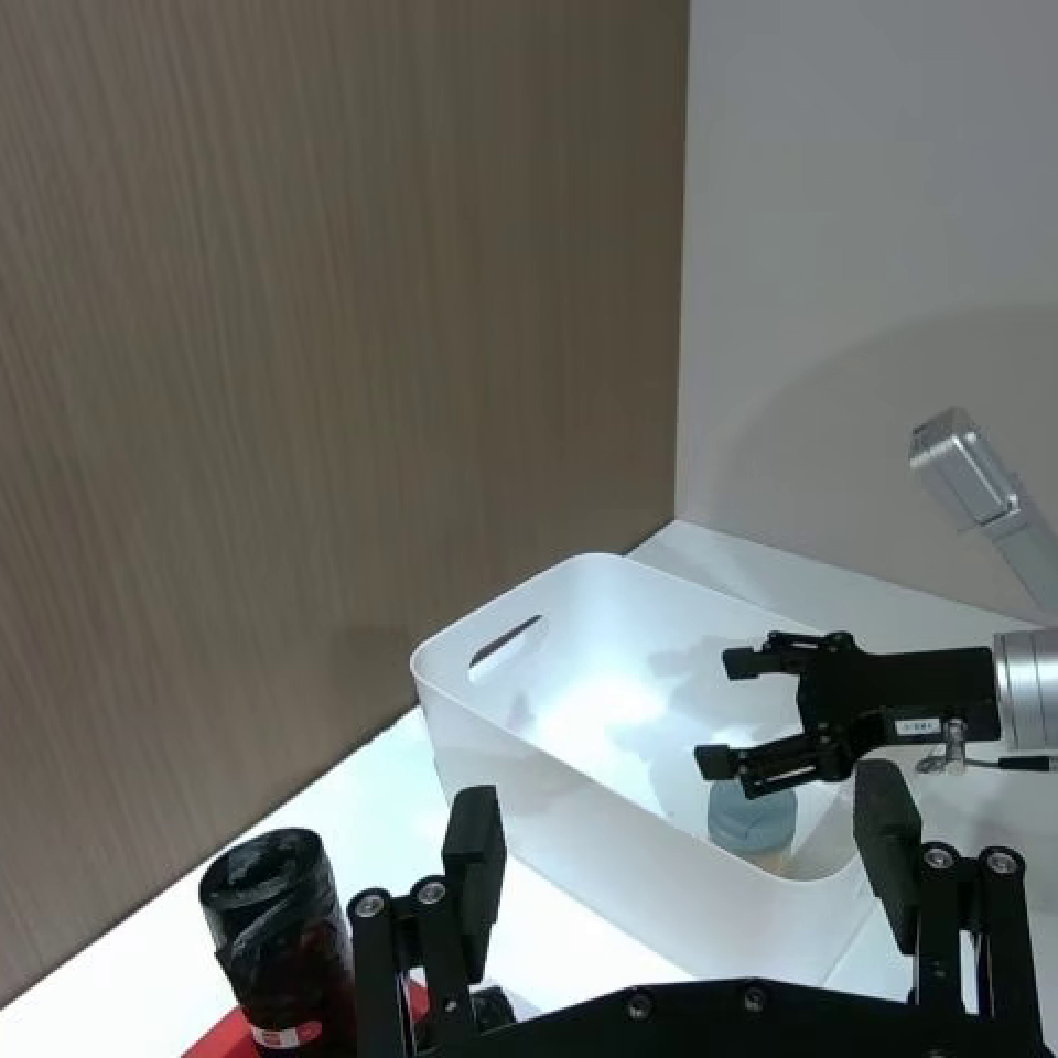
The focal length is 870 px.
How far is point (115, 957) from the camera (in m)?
0.487
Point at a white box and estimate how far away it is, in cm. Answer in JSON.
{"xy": [583, 710], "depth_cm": 67.0}
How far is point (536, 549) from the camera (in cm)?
77.0
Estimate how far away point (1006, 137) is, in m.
0.654
